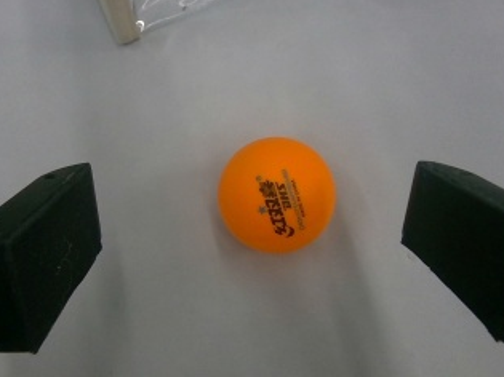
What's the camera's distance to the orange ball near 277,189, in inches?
4.0 in or so.
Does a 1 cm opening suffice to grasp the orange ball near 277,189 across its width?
no
